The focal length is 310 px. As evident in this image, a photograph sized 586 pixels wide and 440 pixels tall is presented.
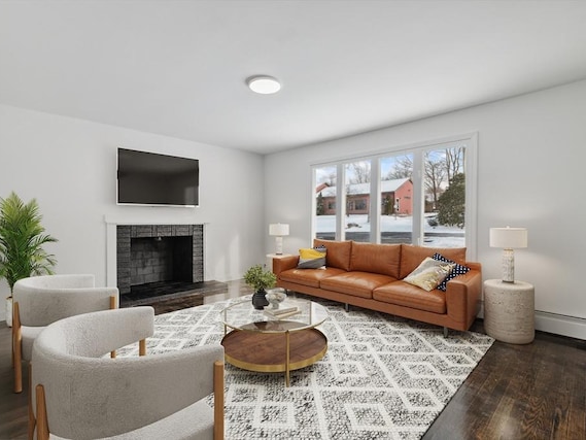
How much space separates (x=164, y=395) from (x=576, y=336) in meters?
3.92

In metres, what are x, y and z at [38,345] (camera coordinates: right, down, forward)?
(-0.90, 0.44, 1.09)

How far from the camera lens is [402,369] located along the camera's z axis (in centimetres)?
247

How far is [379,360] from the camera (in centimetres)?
262

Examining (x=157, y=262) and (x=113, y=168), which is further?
(x=157, y=262)

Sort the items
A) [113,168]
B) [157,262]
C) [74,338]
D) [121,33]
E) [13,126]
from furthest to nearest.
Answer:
[157,262] → [113,168] → [13,126] → [121,33] → [74,338]

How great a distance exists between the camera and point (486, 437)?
5.69ft

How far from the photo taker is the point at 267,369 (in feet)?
7.13

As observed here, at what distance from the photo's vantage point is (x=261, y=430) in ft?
5.77

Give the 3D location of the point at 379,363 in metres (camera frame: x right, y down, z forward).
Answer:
(0.71, 1.18, 2.57)

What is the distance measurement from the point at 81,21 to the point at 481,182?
4.18 meters

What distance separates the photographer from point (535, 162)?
340cm

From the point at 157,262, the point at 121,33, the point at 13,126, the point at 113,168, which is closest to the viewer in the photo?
the point at 121,33

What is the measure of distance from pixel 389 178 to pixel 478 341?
8.12 feet

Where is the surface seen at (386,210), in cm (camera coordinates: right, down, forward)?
(142, -14, 474)

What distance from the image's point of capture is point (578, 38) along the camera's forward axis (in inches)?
95.9

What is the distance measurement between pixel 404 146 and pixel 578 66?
1912 millimetres

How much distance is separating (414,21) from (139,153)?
4.12 metres

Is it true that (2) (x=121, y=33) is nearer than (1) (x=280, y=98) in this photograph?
Yes

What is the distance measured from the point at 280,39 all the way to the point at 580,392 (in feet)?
10.9

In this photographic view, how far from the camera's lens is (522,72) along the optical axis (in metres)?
2.96

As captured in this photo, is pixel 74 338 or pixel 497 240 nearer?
pixel 74 338

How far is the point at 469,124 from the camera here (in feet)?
12.6
